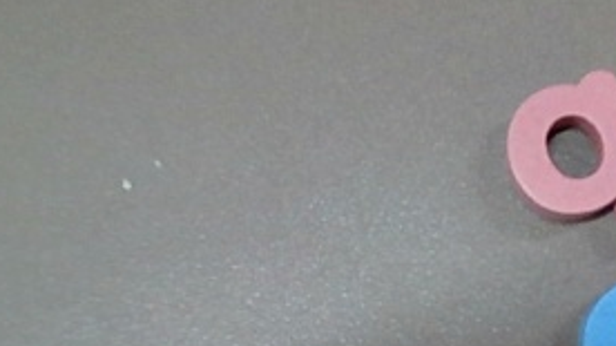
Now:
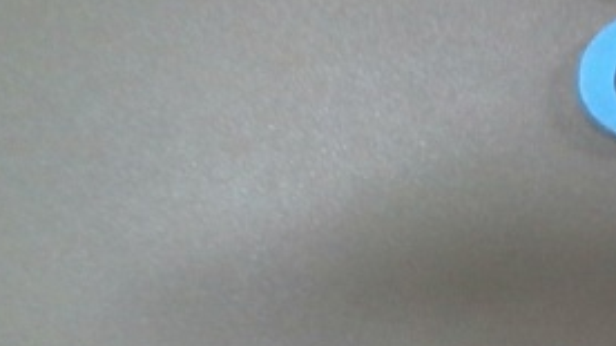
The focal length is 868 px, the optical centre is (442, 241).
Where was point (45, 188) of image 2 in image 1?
out of view
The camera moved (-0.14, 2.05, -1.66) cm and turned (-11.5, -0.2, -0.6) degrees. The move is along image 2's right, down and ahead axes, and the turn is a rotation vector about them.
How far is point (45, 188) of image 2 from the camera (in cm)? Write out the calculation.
Match in image 1: out of view, so can't triangulate
Depth by eye ≈ 18.1 cm
